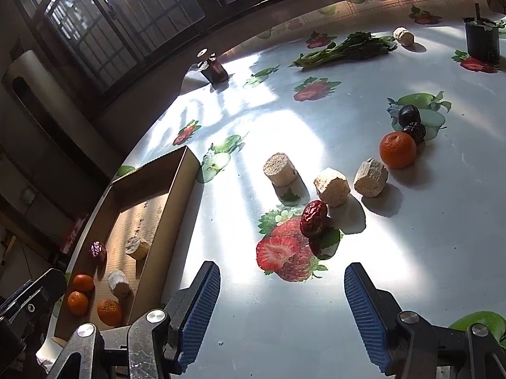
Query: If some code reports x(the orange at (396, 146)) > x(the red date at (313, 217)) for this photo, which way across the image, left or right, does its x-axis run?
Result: right
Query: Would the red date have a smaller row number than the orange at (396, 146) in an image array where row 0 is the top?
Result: no
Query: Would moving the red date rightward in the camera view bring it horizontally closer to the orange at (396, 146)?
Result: yes
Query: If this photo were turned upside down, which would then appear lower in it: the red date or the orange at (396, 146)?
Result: the orange
